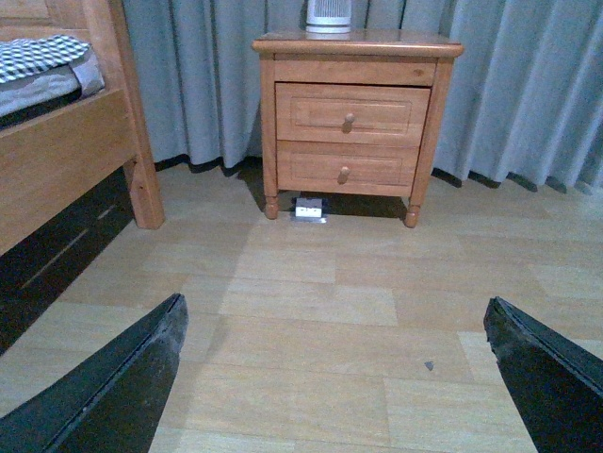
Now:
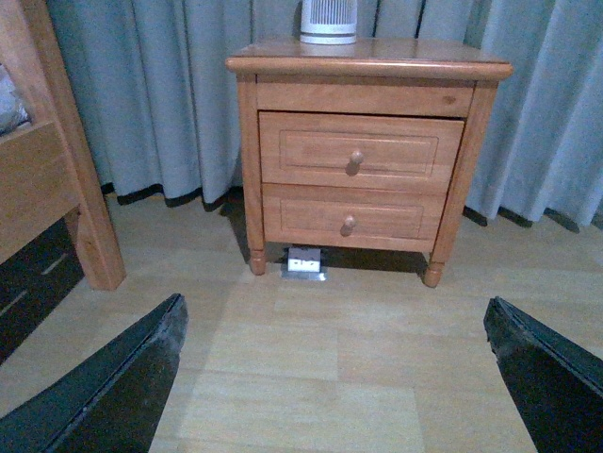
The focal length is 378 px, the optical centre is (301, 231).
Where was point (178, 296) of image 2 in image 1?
on the gripper
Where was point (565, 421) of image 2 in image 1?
on the gripper
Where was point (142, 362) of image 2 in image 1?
on the gripper
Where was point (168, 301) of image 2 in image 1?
on the gripper
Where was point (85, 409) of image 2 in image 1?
on the gripper
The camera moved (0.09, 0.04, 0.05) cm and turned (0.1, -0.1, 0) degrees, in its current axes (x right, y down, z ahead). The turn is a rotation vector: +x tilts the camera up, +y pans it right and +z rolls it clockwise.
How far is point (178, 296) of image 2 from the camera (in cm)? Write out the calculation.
Match in image 1: it moves with the camera, so can't triangulate
Depth by eye ≈ 9.8 cm
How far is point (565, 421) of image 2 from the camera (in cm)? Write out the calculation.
Match in image 1: it moves with the camera, so can't triangulate
Depth by eye ≈ 7.5 cm
